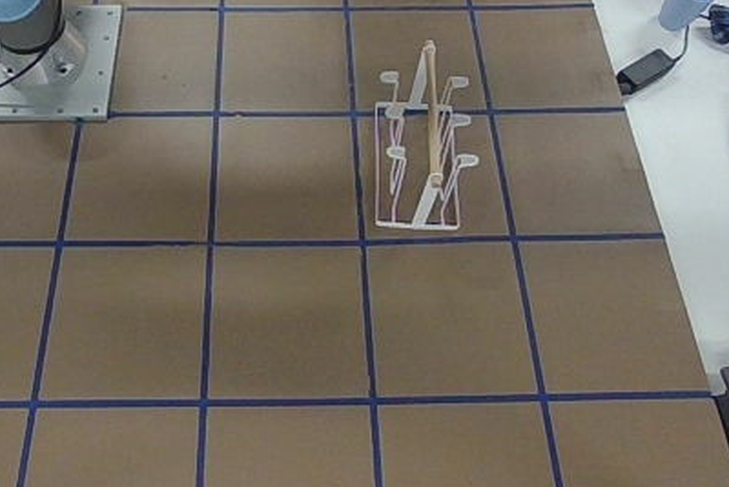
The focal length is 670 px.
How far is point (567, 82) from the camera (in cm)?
120.3
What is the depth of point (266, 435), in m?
0.925
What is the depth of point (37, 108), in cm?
117.8
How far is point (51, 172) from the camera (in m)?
1.126
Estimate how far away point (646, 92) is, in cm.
129.2
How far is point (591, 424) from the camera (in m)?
0.929
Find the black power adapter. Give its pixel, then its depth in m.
(629, 79), 1.274 m
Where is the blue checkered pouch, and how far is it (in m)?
(728, 24), 1.330 m
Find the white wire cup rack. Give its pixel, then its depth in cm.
(416, 137), 114.3 cm
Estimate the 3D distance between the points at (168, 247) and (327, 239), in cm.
25.0
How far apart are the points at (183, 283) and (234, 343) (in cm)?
12.2
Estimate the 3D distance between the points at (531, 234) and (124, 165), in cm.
67.2
